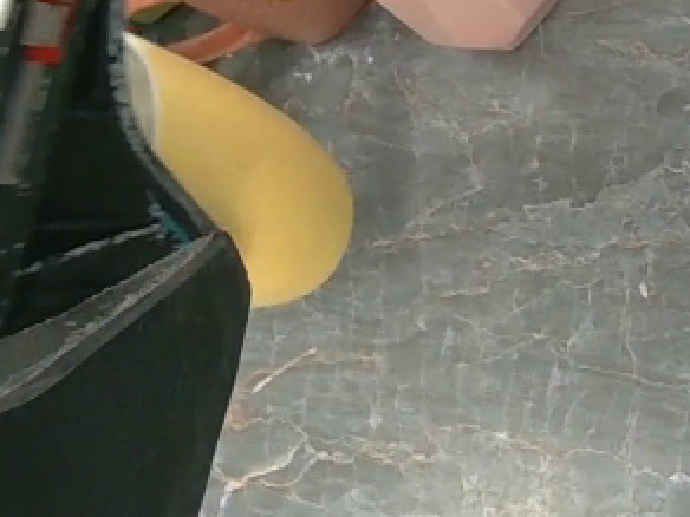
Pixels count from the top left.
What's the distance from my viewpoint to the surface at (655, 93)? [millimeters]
roughly 391mm
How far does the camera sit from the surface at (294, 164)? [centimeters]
roughly 34.3cm
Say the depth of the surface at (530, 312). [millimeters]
roughly 400mm
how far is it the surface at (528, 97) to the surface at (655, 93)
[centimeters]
roughly 5.5cm
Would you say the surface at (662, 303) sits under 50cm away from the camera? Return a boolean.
true
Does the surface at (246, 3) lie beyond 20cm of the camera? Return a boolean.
true
